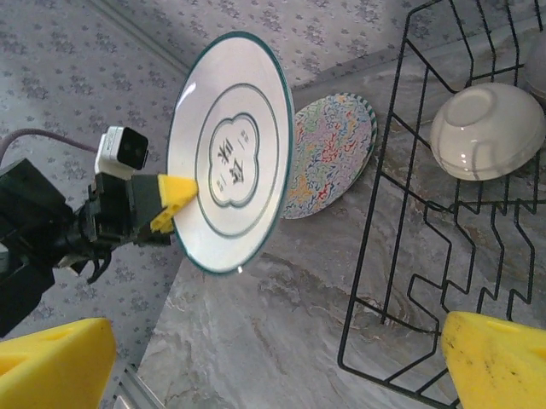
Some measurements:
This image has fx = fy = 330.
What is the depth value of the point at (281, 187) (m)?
Approximately 0.217 m.
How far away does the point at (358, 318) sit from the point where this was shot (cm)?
Approximately 43.9 cm.
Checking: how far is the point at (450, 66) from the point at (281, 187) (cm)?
Approximately 43.9 cm.
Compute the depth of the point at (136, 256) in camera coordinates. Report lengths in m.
Approximately 0.802 m.
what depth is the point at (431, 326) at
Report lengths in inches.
Approximately 14.7 in.
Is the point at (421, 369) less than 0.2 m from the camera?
No.
